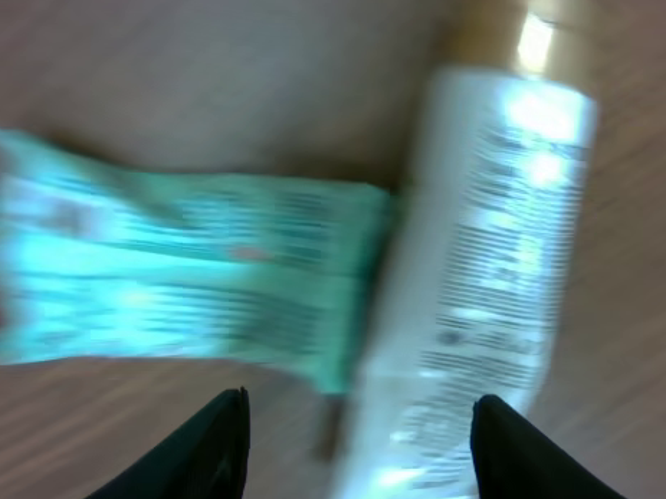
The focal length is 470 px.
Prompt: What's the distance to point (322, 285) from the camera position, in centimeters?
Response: 18.5

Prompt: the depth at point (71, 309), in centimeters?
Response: 19.2

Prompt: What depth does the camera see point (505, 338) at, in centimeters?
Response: 16.3

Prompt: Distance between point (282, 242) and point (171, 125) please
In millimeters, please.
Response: 60

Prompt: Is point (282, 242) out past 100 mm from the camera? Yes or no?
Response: Yes.

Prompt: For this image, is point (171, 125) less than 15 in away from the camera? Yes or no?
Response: Yes.

